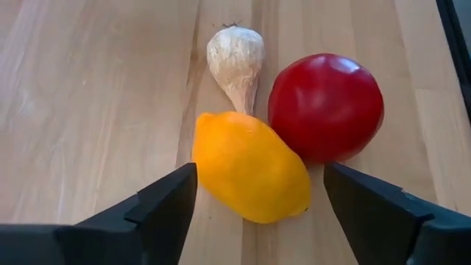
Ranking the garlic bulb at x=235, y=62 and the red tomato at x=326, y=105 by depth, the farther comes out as the garlic bulb.
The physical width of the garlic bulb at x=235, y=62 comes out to 3.6 centimeters.
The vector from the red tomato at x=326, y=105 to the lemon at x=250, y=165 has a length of 5.2 centimeters.
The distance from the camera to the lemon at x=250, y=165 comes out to 12.0 centimeters.
